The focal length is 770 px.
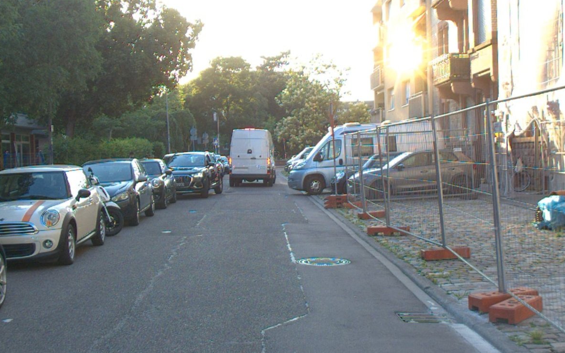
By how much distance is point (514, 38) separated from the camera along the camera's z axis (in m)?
21.8

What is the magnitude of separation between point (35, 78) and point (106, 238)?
10896 millimetres

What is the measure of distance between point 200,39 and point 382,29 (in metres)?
18.5

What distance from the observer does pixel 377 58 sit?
188 ft

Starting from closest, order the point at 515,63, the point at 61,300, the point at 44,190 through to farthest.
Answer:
the point at 61,300, the point at 44,190, the point at 515,63

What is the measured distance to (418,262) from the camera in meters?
10.9

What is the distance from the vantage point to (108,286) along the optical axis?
9410 millimetres

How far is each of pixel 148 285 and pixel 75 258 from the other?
8.33ft

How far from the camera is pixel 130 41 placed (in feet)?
125

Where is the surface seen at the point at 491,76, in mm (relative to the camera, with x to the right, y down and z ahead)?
(7336, -3338, 27090)

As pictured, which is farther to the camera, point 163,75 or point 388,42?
point 388,42

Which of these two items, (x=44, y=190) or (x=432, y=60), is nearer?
(x=44, y=190)

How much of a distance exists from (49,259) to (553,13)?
13512mm

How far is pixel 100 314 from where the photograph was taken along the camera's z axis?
7.73 meters

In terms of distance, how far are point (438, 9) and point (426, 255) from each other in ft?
80.9

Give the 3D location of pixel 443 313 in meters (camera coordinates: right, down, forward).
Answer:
(1.65, 1.34, 7.93)

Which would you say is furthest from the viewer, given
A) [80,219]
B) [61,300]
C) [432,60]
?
[432,60]

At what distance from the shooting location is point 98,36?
1134 inches

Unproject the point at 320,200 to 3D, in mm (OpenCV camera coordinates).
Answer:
(1245, 761, 25561)

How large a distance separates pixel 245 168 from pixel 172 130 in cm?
3707

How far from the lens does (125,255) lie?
40.9ft

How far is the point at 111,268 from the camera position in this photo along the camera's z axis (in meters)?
10.9

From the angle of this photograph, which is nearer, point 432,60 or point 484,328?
point 484,328
